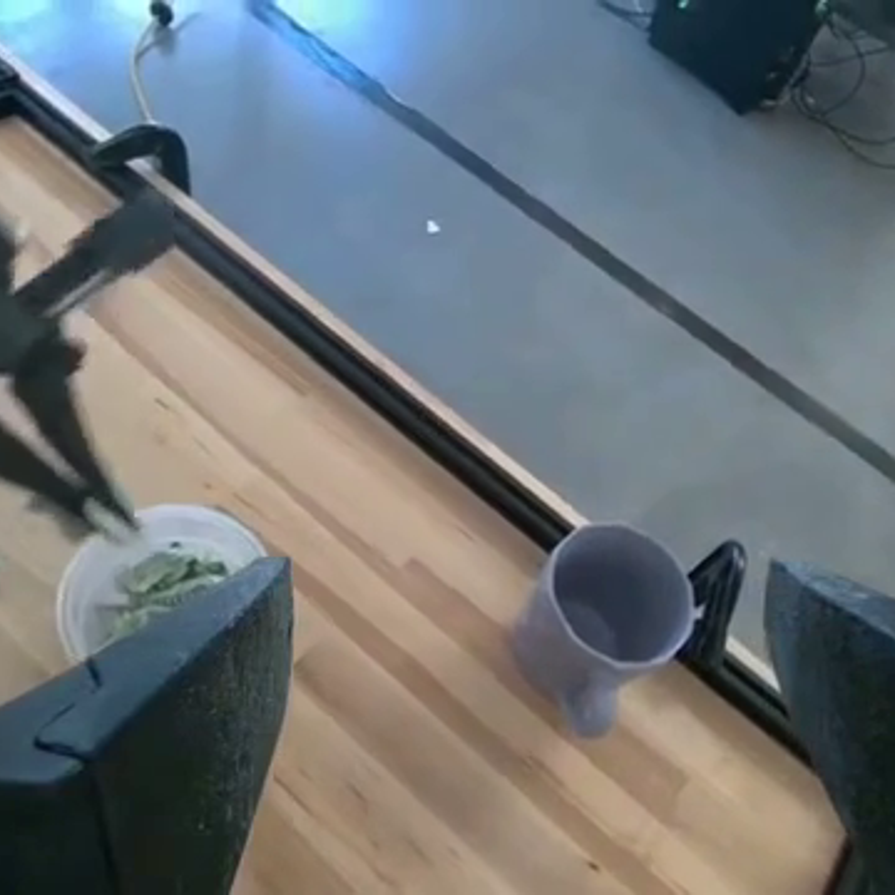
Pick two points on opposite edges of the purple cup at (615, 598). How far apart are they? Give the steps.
Real span ≈ 11.4 cm
Edges: (537, 687), (661, 548)
Span in pixels = sqrt((661 - 537)^2 + (687 - 548)^2) = 186 px
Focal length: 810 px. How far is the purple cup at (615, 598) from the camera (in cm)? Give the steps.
Distance = focal length * real span / span in pixels = 810 * 11.4 / 186 = 49.6 cm
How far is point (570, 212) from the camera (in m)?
2.131
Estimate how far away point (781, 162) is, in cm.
249.8
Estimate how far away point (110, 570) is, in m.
0.414
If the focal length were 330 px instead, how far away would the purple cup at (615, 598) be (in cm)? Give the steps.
Distance = focal length * real span / span in pixels = 330 * 11.4 / 186 = 20.2 cm
